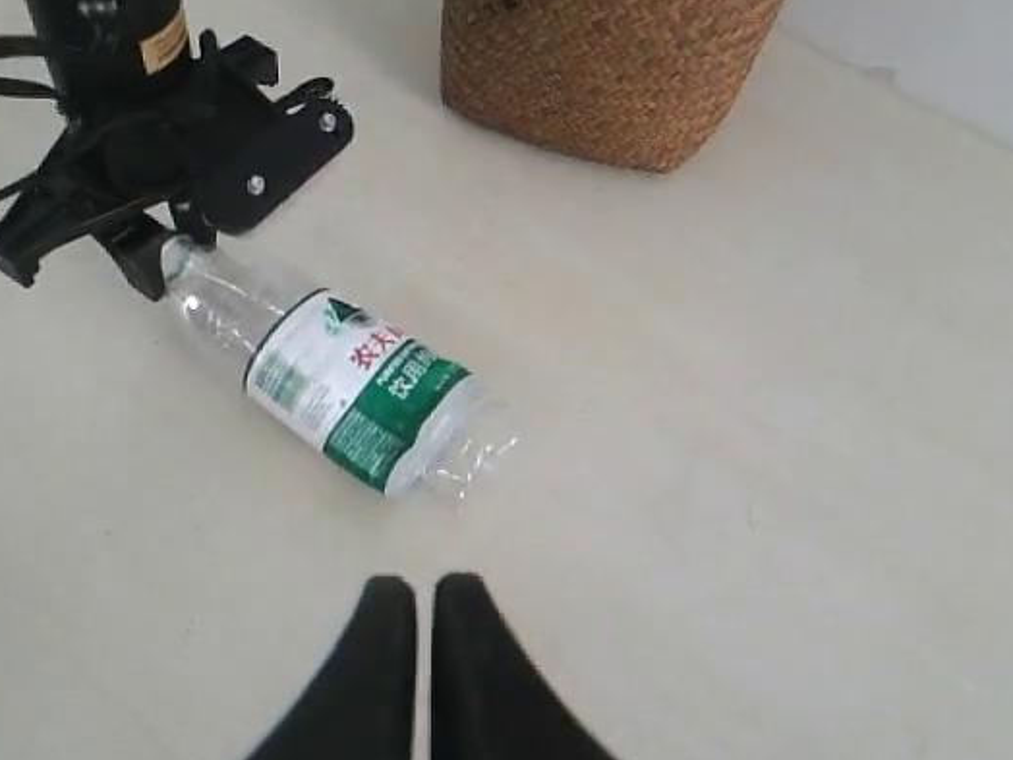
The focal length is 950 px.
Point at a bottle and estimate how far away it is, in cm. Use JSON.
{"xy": [395, 412], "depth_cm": 43.4}
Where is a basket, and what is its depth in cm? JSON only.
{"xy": [615, 64], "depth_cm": 53.3}
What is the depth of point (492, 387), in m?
0.505
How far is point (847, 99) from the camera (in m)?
0.643
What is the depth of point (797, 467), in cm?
48.3
